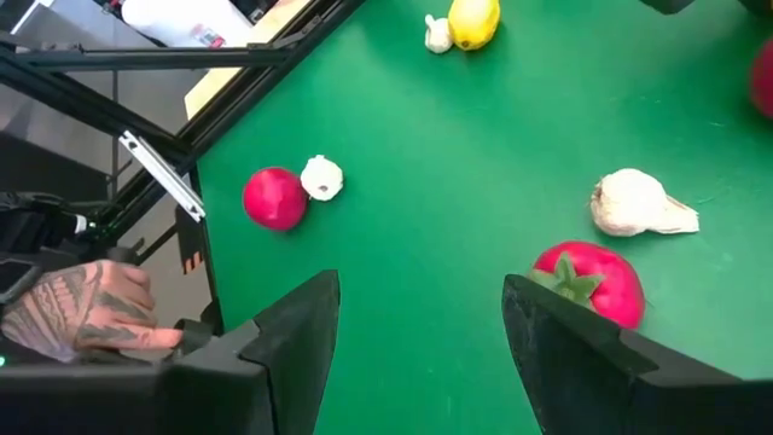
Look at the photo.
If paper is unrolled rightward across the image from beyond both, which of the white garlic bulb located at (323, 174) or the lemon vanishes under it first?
The white garlic bulb.

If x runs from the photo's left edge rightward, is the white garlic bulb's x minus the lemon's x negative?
Yes.

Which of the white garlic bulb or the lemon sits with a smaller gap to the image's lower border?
The white garlic bulb.

